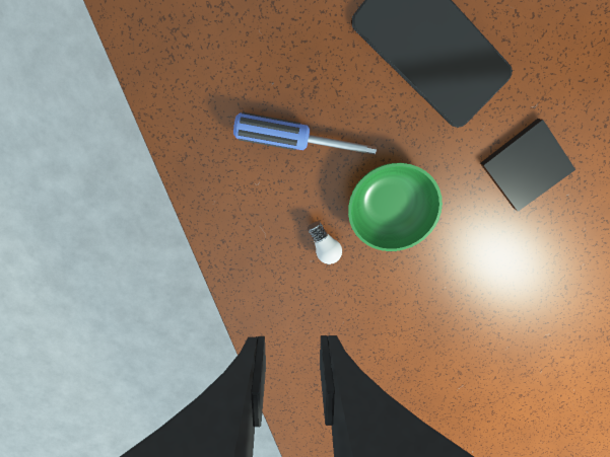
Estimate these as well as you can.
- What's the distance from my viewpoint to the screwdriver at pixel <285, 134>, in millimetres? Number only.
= 372
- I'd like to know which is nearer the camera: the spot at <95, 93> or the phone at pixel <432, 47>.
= phone at pixel <432, 47>
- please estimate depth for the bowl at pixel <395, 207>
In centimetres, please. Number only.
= 42.5
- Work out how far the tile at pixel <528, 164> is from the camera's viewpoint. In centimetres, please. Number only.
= 40.4
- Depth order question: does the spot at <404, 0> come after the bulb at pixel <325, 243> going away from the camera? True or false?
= False.
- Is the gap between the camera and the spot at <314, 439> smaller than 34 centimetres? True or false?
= False.
